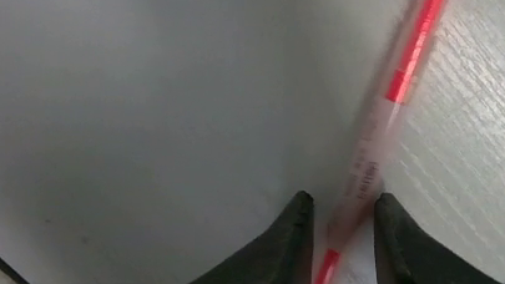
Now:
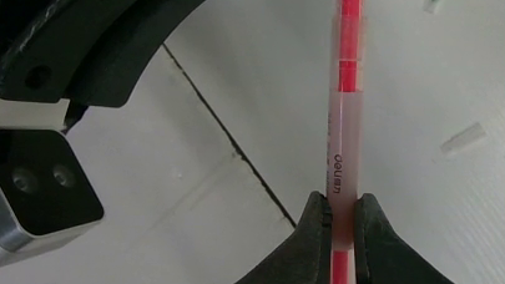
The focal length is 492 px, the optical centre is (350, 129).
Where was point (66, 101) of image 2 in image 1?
moved
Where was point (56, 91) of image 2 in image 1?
moved
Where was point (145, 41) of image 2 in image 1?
moved
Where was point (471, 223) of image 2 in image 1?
out of view
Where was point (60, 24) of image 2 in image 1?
moved
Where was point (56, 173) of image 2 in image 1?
moved
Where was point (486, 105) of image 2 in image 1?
out of view
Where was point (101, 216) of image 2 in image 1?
moved
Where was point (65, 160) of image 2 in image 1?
moved
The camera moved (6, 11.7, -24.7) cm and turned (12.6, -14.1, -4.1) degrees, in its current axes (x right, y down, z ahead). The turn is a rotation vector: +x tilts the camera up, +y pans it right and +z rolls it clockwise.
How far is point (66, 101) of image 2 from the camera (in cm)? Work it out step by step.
Same point in image 1: it moved, so can't triangulate
Depth by eye ≈ 17.4 cm
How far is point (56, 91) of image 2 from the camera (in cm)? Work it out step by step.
Same point in image 1: it moved, so can't triangulate
Depth by eye ≈ 14.3 cm
